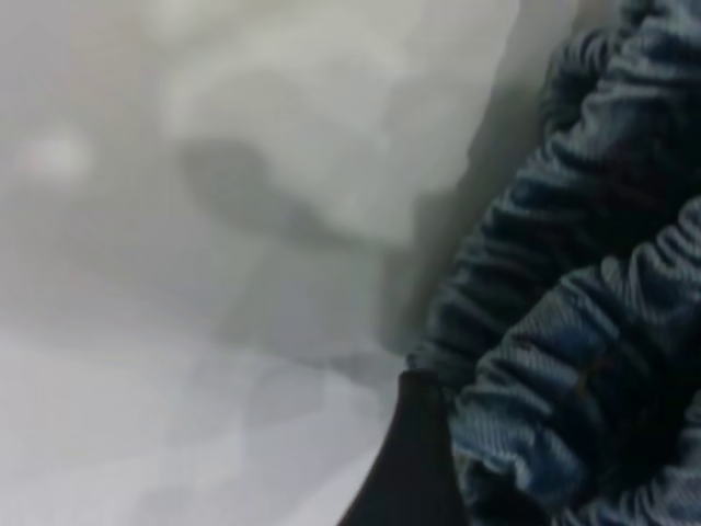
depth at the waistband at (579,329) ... 117 millimeters
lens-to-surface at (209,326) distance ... 107 millimeters
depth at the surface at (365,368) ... 125 millimeters
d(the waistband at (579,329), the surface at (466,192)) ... 32 millimeters
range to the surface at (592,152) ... 119 millimeters
